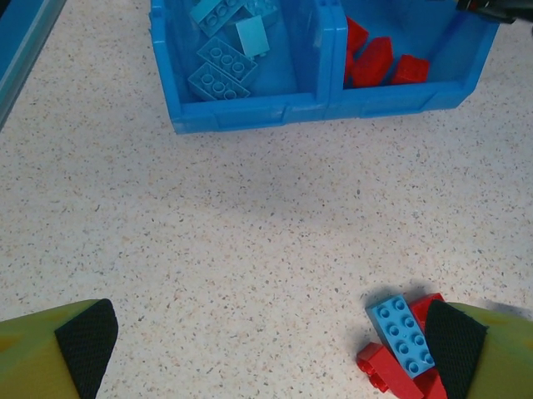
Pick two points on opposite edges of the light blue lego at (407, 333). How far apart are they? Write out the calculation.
Real span ≈ 3.2 cm
Edge pixels: (387, 344), (419, 328)
Span in pixels = √((419 - 387)² + (344 - 328)²) = 36 px
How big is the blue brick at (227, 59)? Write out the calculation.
Real span ≈ 7.0 cm
Edge pixels: (204, 44), (255, 78)
Span in pixels = √((255 - 204)² + (78 - 44)²) = 61 px
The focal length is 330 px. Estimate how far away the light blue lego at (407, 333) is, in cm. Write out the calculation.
Distance from the camera = focal length × real span / span in pixels = 330 × 3.2 / 36 = 29.3 cm
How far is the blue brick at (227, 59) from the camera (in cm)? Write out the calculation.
Distance from the camera = focal length × real span / span in pixels = 330 × 7.0 / 61 = 37.9 cm
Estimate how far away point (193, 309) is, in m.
0.30
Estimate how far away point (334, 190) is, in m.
0.34
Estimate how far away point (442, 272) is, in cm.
32.0
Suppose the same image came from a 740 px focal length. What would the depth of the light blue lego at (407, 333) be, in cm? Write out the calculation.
Distance from the camera = focal length × real span / span in pixels = 740 × 3.2 / 36 = 65.8 cm
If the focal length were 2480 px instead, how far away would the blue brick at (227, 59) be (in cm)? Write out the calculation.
Distance from the camera = focal length × real span / span in pixels = 2480 × 7.0 / 61 = 284.6 cm
